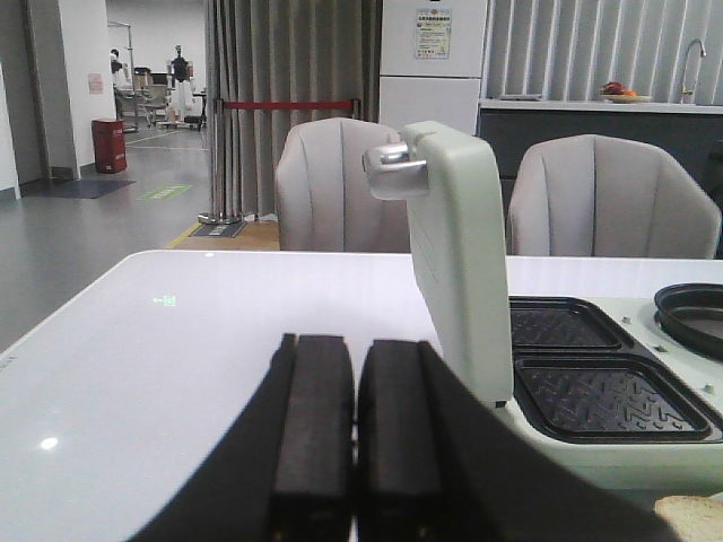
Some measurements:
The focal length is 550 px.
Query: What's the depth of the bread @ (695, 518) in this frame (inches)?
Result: 13.5
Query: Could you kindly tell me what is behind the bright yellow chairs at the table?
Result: The chairs are actually a light greyish beige, and behind them are a grey curtain, a white cabinet and a counter.
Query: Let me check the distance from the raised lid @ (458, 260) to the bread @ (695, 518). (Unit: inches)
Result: 8.7
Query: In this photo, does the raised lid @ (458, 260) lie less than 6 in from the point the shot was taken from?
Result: No
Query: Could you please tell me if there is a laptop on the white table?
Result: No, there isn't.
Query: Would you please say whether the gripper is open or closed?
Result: It looks closed, or nearly so.
